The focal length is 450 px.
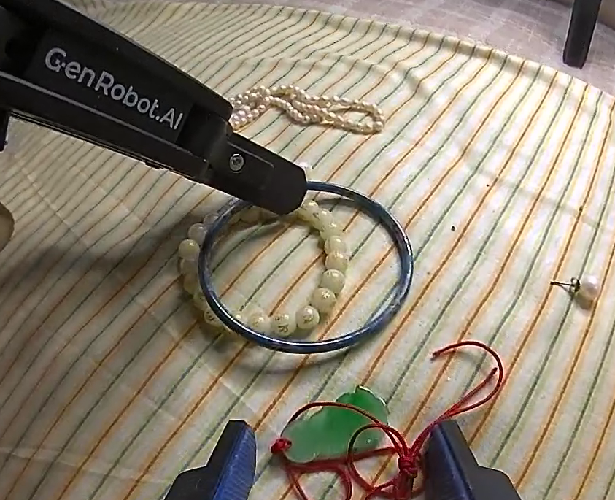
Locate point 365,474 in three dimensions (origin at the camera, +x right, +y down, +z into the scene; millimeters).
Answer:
(15, 61, 110)

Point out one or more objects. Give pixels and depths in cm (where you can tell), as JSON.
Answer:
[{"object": "green pendant", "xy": [334, 433], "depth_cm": 11.8}, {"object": "cream bead bracelet", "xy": [328, 275]}, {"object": "pearl earring", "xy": [586, 290], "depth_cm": 13.1}, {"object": "bangle", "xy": [397, 240]}, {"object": "red cord", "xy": [408, 465]}]

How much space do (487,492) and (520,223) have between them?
0.11 metres

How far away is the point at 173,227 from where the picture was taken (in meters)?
0.17

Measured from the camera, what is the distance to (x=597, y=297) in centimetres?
13.3

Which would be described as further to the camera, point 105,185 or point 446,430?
point 105,185

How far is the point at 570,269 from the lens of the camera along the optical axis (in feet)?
0.46

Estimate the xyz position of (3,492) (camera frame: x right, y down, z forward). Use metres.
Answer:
(-0.109, 0.078, 0.113)

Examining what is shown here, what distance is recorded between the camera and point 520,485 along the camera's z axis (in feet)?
0.33

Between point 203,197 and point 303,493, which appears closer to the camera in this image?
point 303,493

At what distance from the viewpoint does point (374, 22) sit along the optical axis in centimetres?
25.4

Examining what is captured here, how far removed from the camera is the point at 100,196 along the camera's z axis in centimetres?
18.8

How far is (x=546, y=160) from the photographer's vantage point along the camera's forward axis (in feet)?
0.57

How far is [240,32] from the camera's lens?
0.874 feet

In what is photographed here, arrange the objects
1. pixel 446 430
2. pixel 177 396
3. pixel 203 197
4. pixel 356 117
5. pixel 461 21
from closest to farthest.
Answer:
pixel 446 430 → pixel 177 396 → pixel 203 197 → pixel 356 117 → pixel 461 21

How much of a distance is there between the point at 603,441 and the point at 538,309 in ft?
0.16

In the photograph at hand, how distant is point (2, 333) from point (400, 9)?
0.30m

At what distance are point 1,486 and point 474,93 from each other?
264 millimetres
